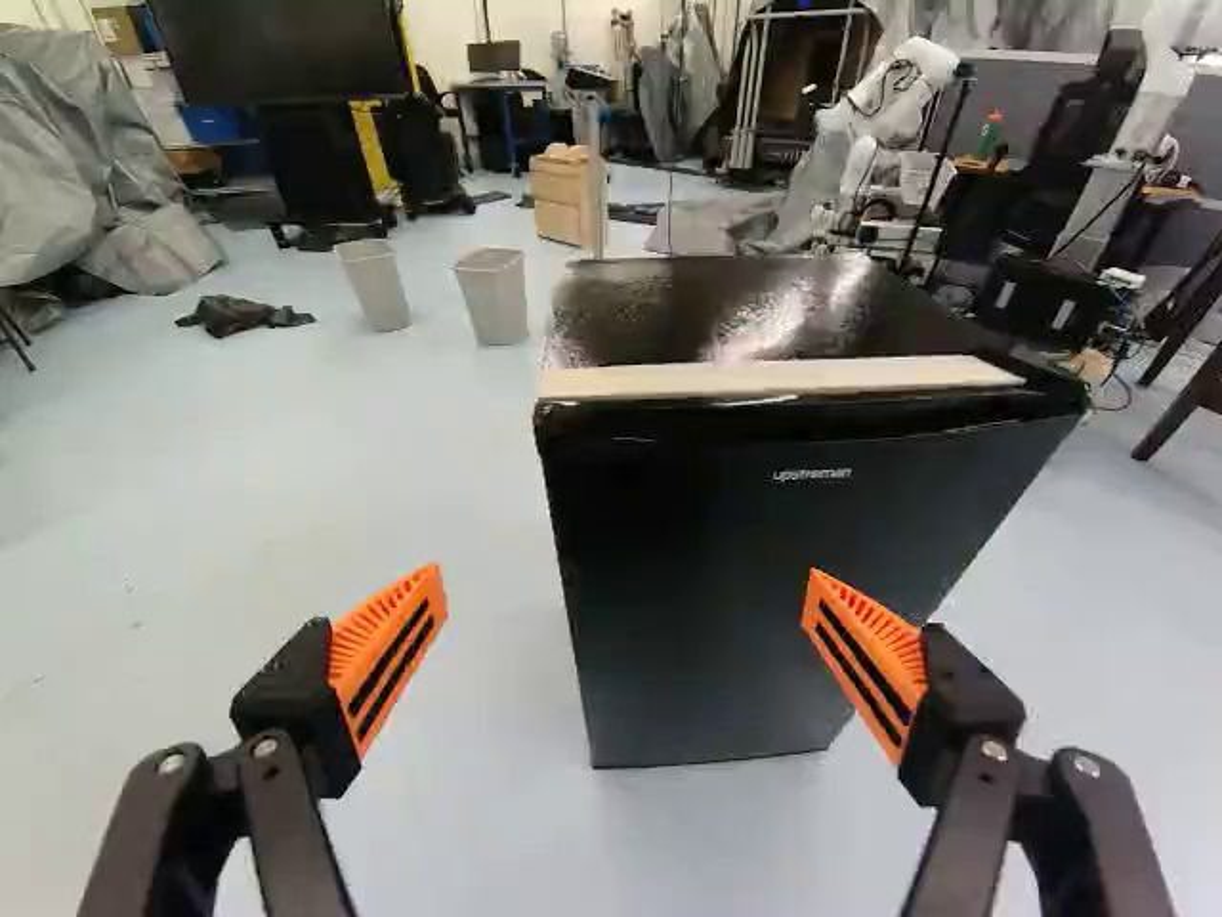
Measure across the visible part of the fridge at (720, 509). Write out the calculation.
Real size ≈ 46.1 cm
Opposite edges: (551, 515), (1017, 501)
Size in pixels = √((1017 - 551)² + (515 - 501)²) = 466 px
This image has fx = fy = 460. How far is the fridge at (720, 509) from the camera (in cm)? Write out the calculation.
Depth = focal length · real size / size in pixels = 460 · 46.1 / 466 = 45.5 cm
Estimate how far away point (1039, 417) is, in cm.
38.8
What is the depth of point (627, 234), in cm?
387.6
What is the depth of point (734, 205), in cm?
431.6
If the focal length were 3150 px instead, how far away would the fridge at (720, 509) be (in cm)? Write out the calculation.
Depth = focal length · real size / size in pixels = 3150 · 46.1 / 466 = 311.6 cm
